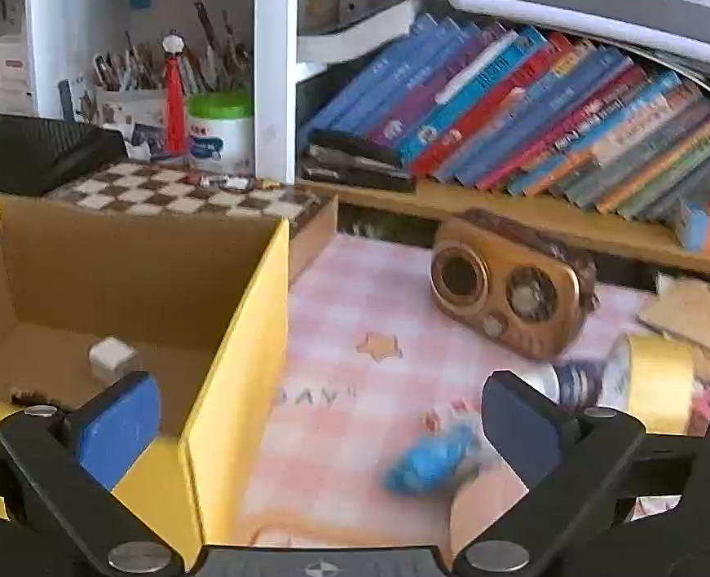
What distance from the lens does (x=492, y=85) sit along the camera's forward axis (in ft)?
2.072

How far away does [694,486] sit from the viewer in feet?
0.216

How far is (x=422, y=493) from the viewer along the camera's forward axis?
1.169 ft

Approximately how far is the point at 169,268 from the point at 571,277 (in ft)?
0.964

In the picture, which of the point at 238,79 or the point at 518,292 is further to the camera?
the point at 238,79

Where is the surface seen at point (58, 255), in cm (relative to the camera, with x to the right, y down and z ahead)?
(-22.8, -2.2, 43.0)

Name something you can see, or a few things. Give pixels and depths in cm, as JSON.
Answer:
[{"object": "cardboard box", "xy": [235, 346], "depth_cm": 29.2}]

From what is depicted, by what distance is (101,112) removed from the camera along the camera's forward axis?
0.871 metres

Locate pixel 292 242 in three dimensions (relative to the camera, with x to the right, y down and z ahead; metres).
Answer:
(-0.056, -0.041, 0.543)

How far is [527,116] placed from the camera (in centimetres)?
63.7

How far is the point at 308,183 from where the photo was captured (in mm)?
672

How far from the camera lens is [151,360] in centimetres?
44.5

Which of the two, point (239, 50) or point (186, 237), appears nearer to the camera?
point (186, 237)

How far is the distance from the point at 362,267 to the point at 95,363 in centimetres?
28.3

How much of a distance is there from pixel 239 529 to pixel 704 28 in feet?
2.357

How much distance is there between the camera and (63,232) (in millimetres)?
420

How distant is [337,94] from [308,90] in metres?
0.040

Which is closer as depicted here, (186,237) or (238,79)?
(186,237)
